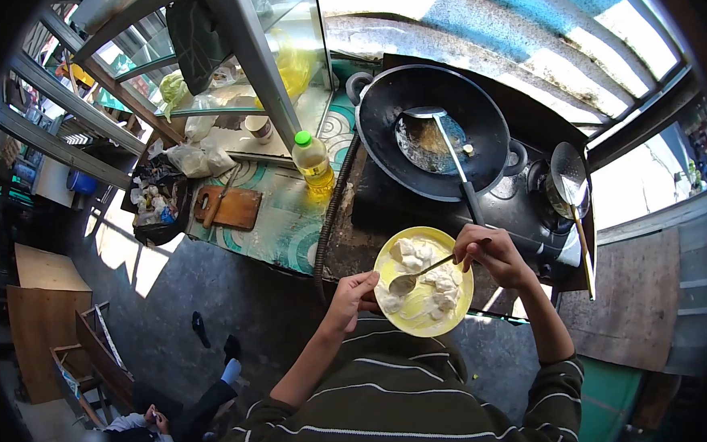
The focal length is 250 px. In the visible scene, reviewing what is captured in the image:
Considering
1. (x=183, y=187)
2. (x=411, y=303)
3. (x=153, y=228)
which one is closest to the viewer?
(x=411, y=303)

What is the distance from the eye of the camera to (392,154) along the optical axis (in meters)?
0.522

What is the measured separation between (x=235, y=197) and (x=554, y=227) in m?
0.916

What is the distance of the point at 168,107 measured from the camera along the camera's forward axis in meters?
0.479

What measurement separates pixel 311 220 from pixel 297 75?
1.212 feet

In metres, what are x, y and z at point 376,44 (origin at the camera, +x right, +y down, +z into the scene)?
(0.062, -0.471, 0.535)

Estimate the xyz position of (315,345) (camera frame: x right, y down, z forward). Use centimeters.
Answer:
(-5.6, 18.3, 32.9)

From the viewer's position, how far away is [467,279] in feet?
1.323

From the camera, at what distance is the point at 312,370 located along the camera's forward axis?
32.2 cm

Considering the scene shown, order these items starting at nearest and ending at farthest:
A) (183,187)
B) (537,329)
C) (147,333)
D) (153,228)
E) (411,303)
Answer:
(537,329) → (411,303) → (153,228) → (183,187) → (147,333)

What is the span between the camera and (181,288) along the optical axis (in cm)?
133.1

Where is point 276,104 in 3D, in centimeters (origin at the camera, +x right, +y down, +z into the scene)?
(-14.0, -21.6, 40.4)

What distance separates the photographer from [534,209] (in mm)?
556

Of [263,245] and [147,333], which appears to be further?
[147,333]

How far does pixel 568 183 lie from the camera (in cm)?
48.8

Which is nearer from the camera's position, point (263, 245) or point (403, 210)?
point (403, 210)

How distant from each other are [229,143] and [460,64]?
27.65 inches

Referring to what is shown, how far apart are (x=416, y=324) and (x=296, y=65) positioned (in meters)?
0.567

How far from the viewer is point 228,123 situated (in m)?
0.698

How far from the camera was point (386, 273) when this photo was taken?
0.390 meters

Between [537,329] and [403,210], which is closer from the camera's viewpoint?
[537,329]

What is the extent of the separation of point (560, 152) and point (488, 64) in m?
0.294

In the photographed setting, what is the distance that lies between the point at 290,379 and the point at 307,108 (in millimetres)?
693
